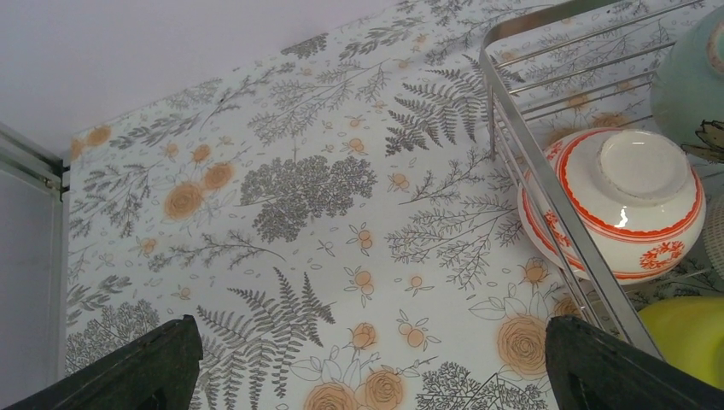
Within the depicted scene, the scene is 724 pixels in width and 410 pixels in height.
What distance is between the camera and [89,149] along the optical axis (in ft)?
1.360

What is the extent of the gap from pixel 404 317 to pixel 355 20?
1.135ft

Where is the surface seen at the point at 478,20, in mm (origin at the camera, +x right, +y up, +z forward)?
(127, 203, 406)

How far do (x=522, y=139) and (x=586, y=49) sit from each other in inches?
8.91

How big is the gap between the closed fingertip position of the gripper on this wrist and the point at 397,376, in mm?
191

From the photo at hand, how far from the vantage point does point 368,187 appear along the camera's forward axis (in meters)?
0.335

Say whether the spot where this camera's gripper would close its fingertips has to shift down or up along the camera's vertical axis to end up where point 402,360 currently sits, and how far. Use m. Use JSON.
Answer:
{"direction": "down", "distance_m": 0.079}

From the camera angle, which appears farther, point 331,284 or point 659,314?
point 331,284

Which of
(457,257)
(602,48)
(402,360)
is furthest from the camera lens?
(602,48)

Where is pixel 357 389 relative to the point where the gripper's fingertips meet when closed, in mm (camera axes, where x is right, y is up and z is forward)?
(-6, -99, 168)

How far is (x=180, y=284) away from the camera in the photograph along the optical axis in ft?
1.057

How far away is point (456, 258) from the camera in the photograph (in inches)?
11.56

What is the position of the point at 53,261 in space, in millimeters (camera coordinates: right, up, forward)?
(-329, -61, 387)

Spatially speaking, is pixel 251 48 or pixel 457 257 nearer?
pixel 457 257

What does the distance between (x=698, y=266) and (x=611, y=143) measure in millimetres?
128

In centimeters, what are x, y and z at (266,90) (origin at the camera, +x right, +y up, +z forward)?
(-10.8, 12.6, 41.0)

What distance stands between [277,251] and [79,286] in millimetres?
192

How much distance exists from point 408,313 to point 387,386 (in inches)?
2.09

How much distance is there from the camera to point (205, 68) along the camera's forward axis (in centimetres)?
42.2

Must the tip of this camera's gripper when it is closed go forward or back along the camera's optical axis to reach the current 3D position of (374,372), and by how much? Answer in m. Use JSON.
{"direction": "forward", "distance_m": 0.171}

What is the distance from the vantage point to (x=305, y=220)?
0.331 metres

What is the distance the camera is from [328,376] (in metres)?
0.271

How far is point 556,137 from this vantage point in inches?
12.85

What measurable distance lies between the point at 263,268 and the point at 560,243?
0.754ft

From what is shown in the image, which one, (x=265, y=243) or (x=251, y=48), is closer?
(x=265, y=243)

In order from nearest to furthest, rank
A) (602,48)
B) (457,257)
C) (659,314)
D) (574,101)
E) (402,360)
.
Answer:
(659,314) → (402,360) → (457,257) → (574,101) → (602,48)

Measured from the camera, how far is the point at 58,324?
1.157 feet
